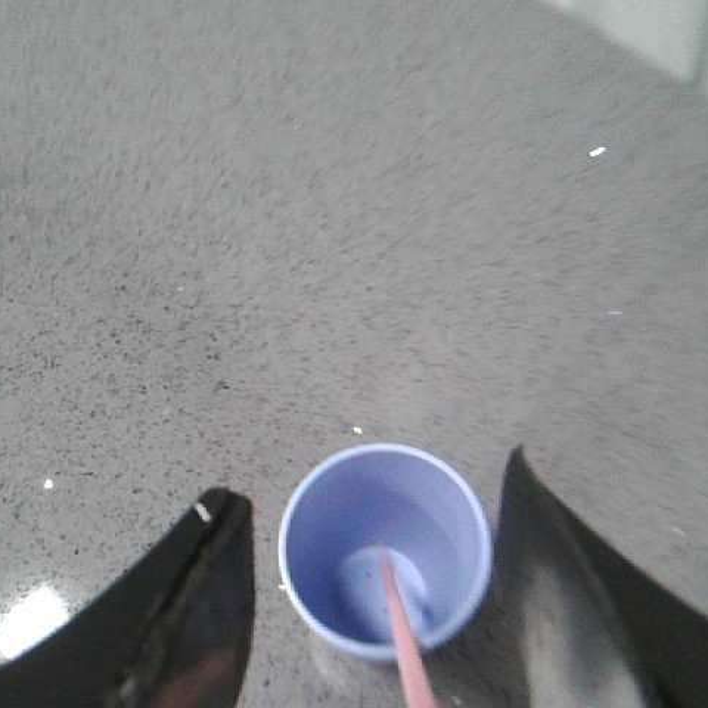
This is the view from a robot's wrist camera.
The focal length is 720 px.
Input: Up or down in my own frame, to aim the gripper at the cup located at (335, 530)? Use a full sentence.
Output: In gripper coordinates, pointing straight at the cup located at (335, 530) requires the gripper to move down.
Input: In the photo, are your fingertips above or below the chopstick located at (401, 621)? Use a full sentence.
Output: The fingertips appear above the chopstick located at (401, 621) in the photo.
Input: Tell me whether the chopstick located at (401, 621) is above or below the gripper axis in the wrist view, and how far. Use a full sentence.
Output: Measured in the wrist cam image, the chopstick located at (401, 621)'s vertical distance from the end effector's aim line is 11.1 cm down.
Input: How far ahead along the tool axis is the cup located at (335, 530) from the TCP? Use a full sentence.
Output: The forward distance from the fingertips along the approach axis to the cup located at (335, 530) is 17.7 cm.
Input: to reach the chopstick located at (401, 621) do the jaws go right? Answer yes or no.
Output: yes
